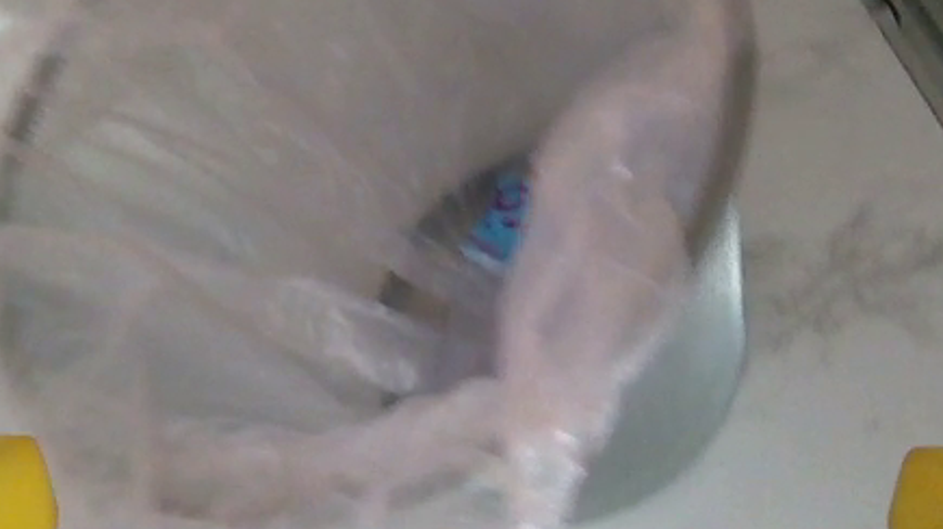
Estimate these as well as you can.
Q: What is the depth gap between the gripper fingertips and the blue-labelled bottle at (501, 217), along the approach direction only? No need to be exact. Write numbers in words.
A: thirty-six centimetres
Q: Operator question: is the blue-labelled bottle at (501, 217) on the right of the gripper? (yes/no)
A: yes
